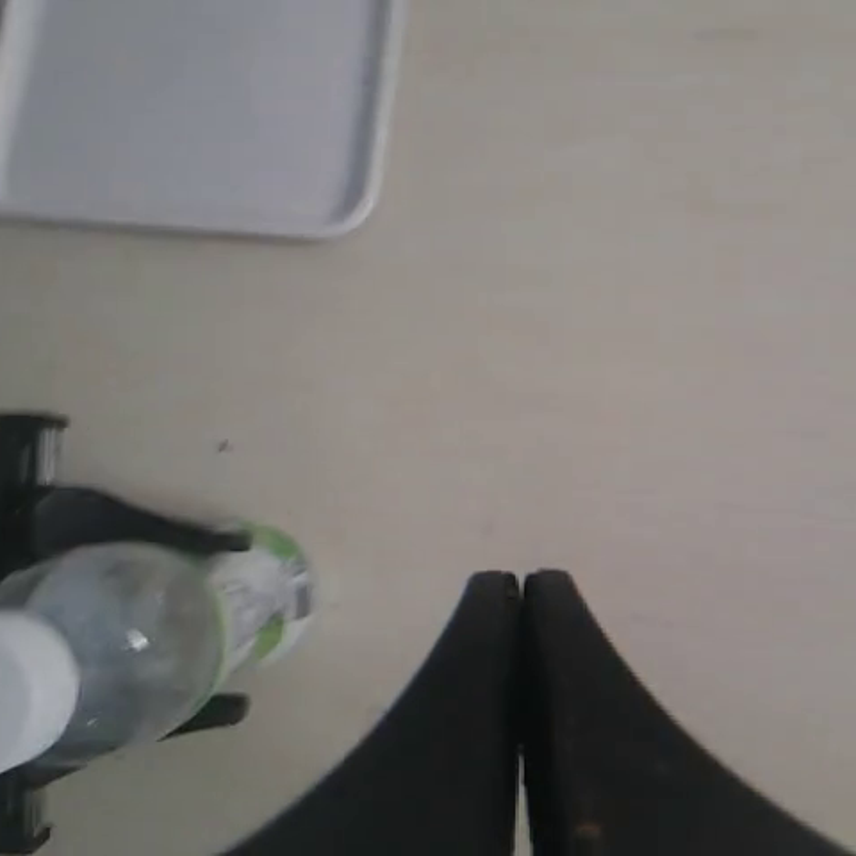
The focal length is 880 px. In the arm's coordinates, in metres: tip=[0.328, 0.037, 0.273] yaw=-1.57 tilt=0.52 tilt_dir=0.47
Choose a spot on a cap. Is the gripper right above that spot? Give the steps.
Cap: at (9, 664)
Going straight down, the gripper lands at: (665, 534)
Error right in the image ≈ -0.141 m
Error up in the image ≈ -0.023 m
Image right, in the arm's axes = (cos(yaw), sin(yaw)) = (cos(-1.57), sin(-1.57)) = (0.001, -1.000)
Image up, in the arm's axes = (-sin(yaw), cos(yaw)) = (1.000, 0.001)
Move = error right * image right + error up * image up = -0.141 * (0.001, -1.000) + (-0.023) * (1.000, 0.001) = (-0.023, 0.141) m
Goal = tip + move = (0.328, 0.037) + (-0.023, 0.141) = (0.305, 0.178) m
Distance to move = sqrt((-0.023)^2 + 0.141^2) = 0.143 m
Lined up (within 0.02 m)? 0.143 >= 0.02, so no
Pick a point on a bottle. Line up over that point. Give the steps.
Bottle: at (100, 646)
Going straight down, the gripper lands at: (665, 534)
Error right in the image ≈ -0.146 m
Error up in the image ≈ -0.026 m
Image right, in the arm's axes = (cos(yaw), sin(yaw)) = (cos(-1.57), sin(-1.57)) = (0.001, -1.000)
Image up, in the arm's axes = (-sin(yaw), cos(yaw)) = (1.000, 0.001)
Move = error right * image right + error up * image up = -0.146 * (0.001, -1.000) + (-0.026) * (1.000, 0.001) = (-0.026, 0.146) m
Goal = tip + move = (0.328, 0.037) + (-0.026, 0.146) = (0.302, 0.183) m
Distance to move = sqrt((-0.026)^2 + 0.146^2) = 0.148 m
Lined up before the move (within 0.02 m)? 0.148 >= 0.02, so no
